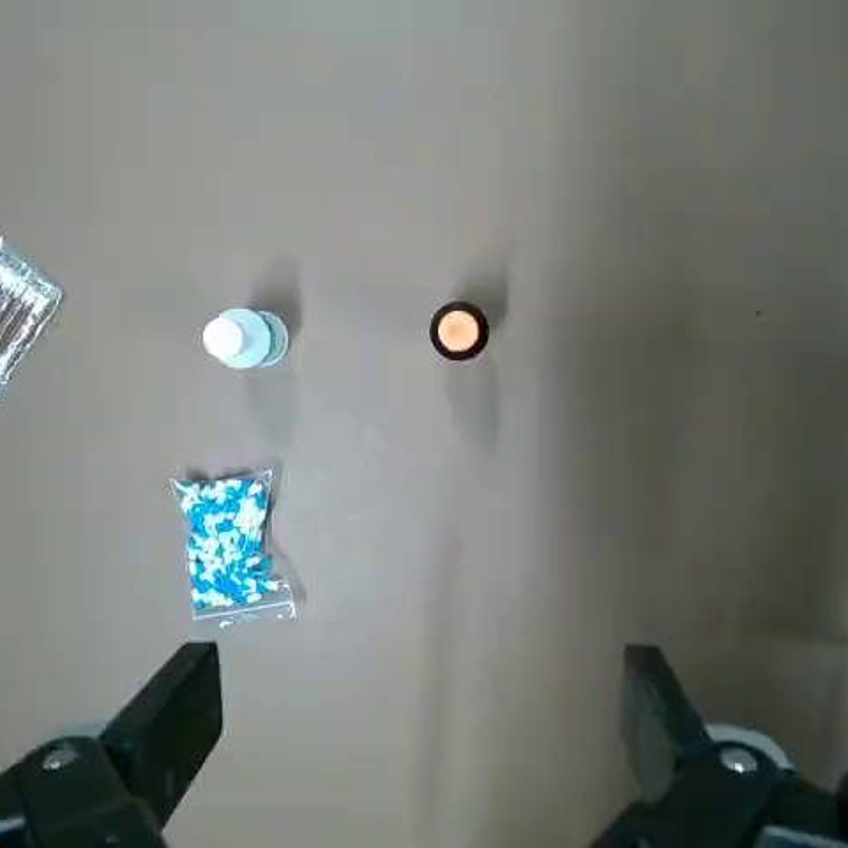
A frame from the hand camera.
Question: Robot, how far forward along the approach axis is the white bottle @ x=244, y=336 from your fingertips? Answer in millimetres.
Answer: Roughly 360 mm.

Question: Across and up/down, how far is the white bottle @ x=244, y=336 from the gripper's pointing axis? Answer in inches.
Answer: Left: 6.3 in, up: 3.0 in.

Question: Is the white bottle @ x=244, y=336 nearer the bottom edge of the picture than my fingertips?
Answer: No.

